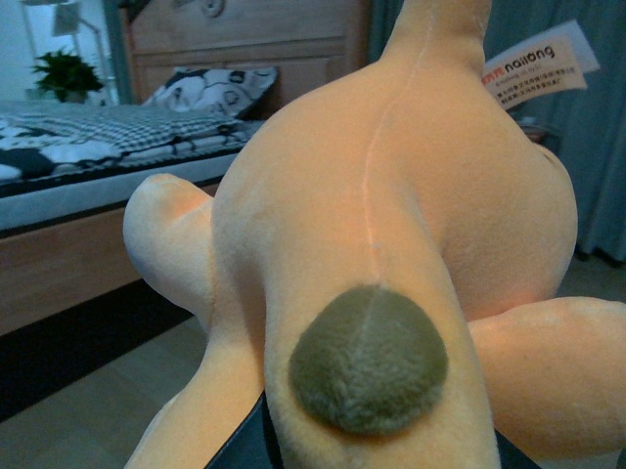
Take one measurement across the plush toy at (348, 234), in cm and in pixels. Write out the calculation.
True span ≈ 15.5 cm
Edge pixels: (124, 234), (575, 234)
Span in pixels = 575 - 124 = 451 px
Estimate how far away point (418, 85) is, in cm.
11.8
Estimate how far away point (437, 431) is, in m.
0.061
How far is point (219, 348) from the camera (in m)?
0.104
